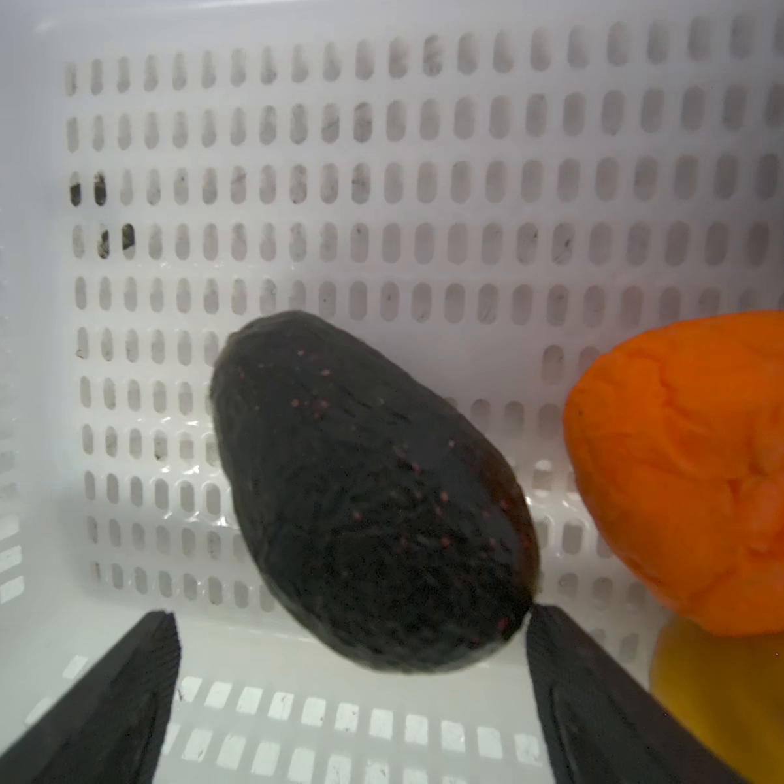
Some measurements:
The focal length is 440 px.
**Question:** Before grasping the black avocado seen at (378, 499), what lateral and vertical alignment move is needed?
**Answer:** 0.007 m to the right, 0.030 m up

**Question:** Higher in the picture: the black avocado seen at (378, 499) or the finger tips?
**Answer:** the black avocado seen at (378, 499)

